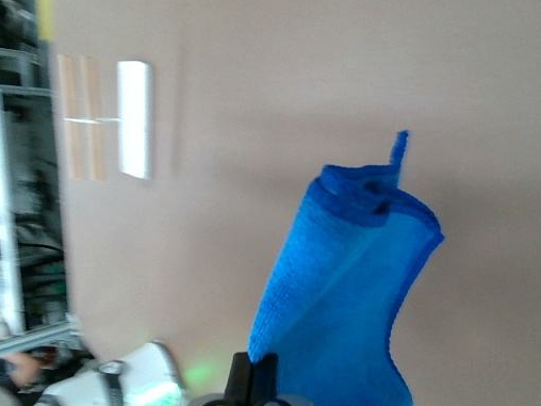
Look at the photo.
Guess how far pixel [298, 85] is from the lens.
55.6cm
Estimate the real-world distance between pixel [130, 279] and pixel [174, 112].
46.4cm
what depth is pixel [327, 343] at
15.3cm
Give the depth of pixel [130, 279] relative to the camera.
103.1cm
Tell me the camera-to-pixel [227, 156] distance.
68.6cm
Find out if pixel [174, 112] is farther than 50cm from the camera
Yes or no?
yes
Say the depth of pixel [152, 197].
89.7cm
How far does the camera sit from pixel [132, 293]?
103.1cm
